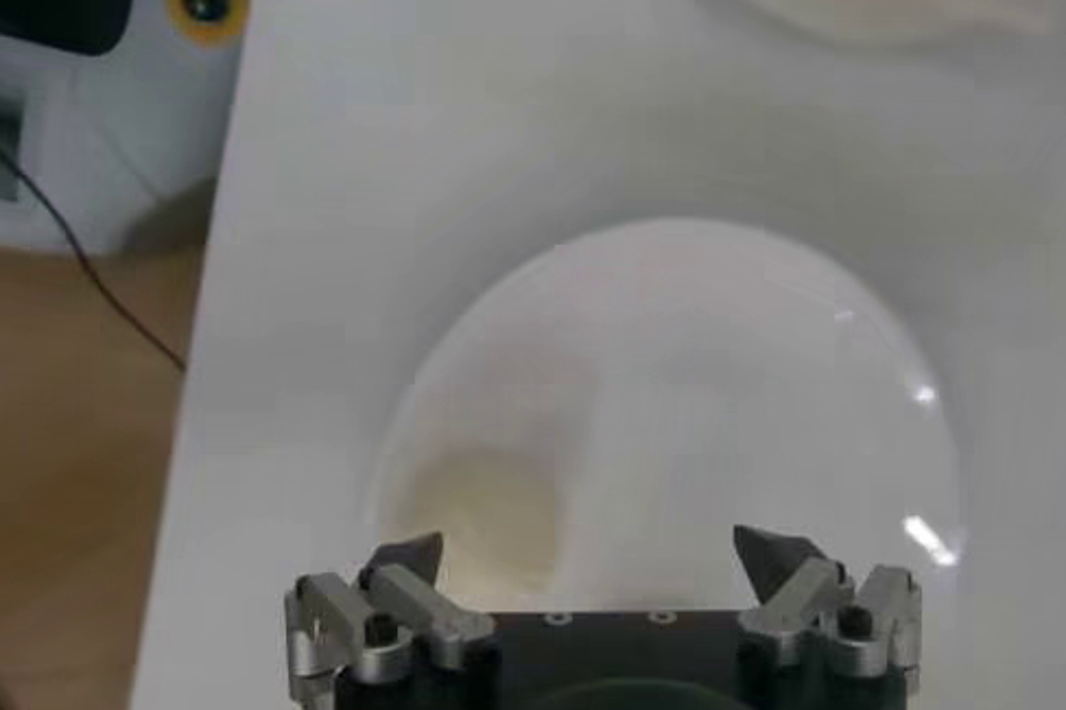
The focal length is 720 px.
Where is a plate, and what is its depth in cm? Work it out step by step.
Location: (730, 405)
Opposite edges: (397, 417), (941, 410)
Size in pixels = sqrt((941 - 397)**2 + (417 - 410)**2) = 544 px
Actual size ~ 28.3 cm
Distance = focal length * actual size / size in pixels = 720 * 28.3 / 544 = 37.5 cm
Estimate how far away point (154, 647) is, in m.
0.337
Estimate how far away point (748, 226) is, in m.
0.379
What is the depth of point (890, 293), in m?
0.397
